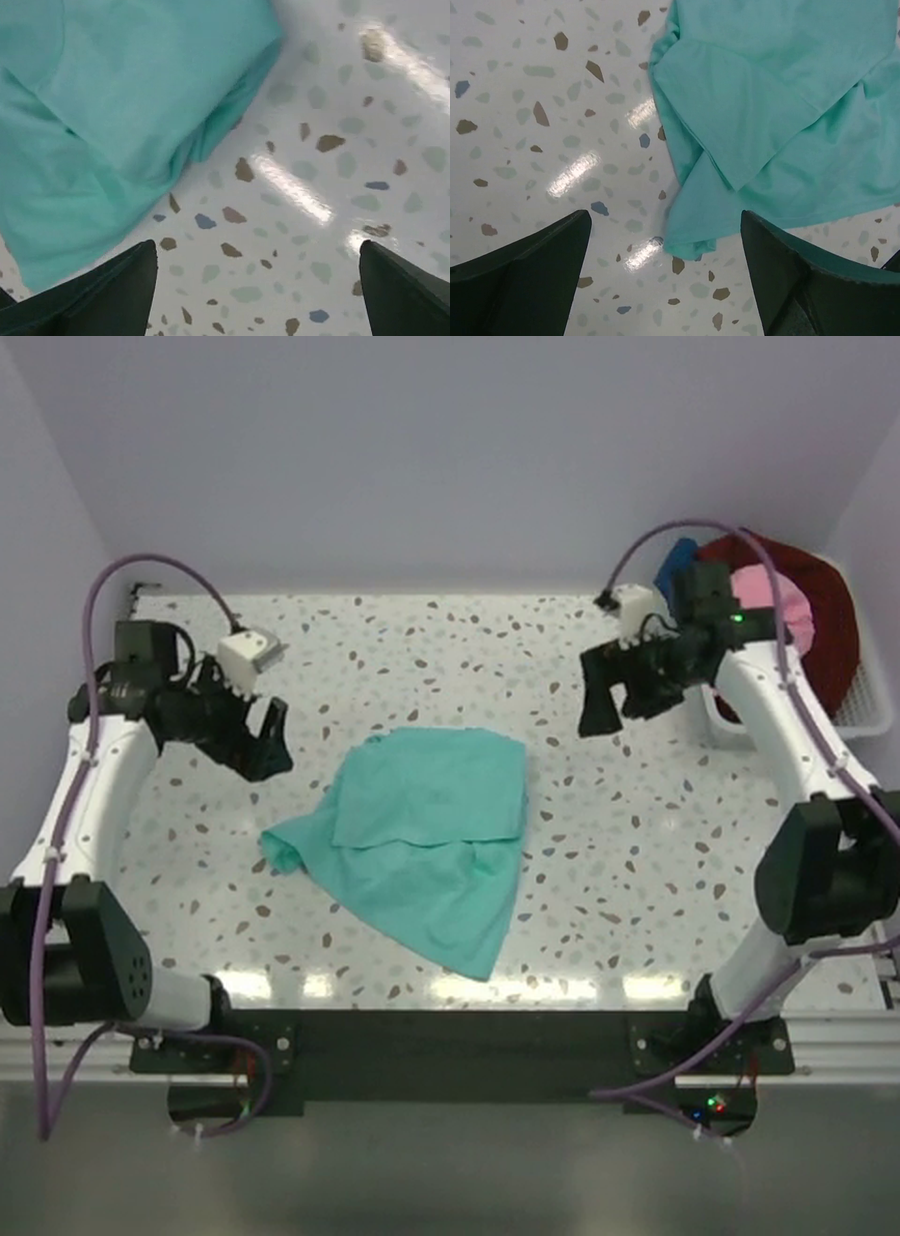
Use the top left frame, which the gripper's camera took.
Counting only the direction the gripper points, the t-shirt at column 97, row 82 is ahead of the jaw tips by 180 mm.
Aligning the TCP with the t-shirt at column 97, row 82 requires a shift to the left.
